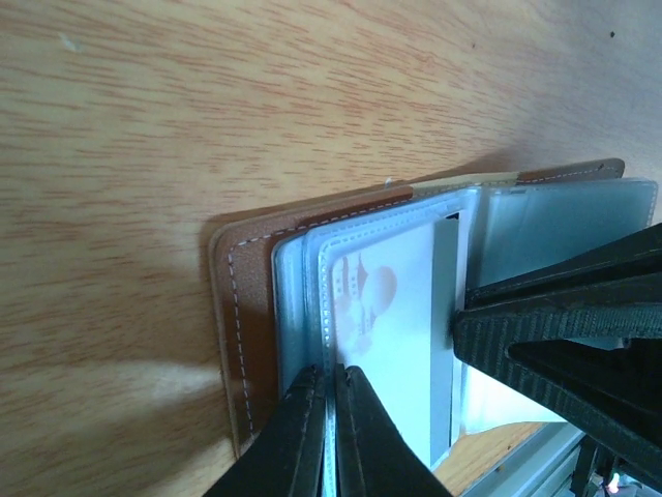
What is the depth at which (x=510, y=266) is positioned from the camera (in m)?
0.13

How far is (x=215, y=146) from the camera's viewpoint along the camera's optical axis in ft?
0.24

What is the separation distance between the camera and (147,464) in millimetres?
80

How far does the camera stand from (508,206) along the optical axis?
12.4 centimetres

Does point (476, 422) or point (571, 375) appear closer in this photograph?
point (571, 375)

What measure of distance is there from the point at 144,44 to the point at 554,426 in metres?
0.35

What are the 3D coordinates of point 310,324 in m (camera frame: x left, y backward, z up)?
(0.004, -0.090, -0.018)

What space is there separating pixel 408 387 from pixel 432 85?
0.08 m

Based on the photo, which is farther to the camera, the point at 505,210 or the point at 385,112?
the point at 505,210

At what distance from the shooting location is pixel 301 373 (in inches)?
3.42

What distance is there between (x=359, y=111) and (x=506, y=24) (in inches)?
2.60

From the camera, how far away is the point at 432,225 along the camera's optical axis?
4.28 inches

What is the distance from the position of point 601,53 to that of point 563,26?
41 mm

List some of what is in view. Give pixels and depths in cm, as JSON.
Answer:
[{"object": "red blot", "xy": [386, 283], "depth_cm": 10.1}]

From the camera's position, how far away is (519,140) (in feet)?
0.47

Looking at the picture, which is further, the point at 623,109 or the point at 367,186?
the point at 623,109

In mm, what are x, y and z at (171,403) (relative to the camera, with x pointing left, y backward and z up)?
(31, -80, -31)

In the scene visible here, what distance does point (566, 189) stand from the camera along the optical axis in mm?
122
